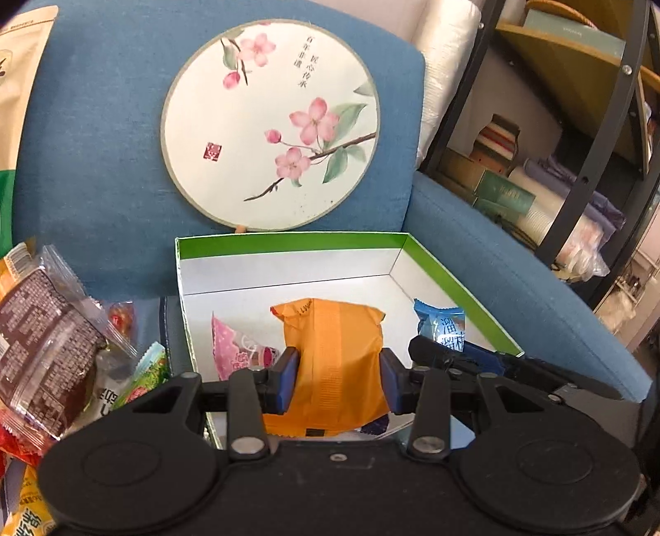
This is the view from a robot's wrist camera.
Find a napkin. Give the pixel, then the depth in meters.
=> This photo doesn't show any napkin.
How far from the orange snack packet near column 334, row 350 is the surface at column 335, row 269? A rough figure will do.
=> Measured point to point, the surface at column 335, row 269 and the orange snack packet near column 334, row 350 are 0.23 meters apart.
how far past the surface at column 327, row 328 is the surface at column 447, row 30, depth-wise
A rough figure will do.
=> Along the viewing axis, the surface at column 447, row 30 lies beyond the surface at column 327, row 328 by 0.16 meters.
